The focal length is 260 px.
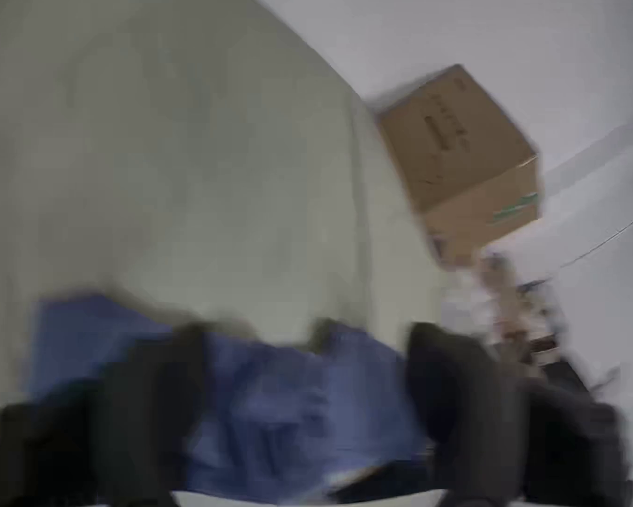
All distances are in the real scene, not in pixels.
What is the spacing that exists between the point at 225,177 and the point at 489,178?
84.1 cm

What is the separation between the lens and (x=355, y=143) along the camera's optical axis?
67.7 centimetres

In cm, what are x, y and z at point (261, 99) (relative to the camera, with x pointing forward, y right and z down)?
(39.3, -9.4, -26.1)

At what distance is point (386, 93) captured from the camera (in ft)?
3.398

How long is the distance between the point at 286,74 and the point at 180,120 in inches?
15.65

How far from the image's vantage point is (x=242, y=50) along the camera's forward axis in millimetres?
410

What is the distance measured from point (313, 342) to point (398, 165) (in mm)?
910

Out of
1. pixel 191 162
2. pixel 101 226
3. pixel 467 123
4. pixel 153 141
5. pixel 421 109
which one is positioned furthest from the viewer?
pixel 421 109

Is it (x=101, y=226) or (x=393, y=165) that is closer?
(x=101, y=226)

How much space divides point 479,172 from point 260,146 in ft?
2.559

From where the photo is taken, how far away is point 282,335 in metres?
0.254

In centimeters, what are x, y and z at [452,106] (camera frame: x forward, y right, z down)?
(90.2, 58.6, -59.3)

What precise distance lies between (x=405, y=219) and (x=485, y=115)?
22.68 inches

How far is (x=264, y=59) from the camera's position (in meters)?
0.470

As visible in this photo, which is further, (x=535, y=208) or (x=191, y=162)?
(x=535, y=208)

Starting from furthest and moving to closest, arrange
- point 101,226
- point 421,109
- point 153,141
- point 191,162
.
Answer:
point 421,109 > point 191,162 > point 153,141 > point 101,226

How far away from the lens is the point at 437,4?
0.640m

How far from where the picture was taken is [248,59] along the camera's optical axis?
41.8 centimetres

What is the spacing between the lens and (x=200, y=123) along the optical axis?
26.9cm

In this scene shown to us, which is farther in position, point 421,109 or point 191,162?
point 421,109

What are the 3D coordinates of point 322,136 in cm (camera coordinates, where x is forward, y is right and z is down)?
(52.4, 1.5, -24.7)

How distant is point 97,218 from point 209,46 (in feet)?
1.214

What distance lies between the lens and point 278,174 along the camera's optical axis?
35.1 centimetres
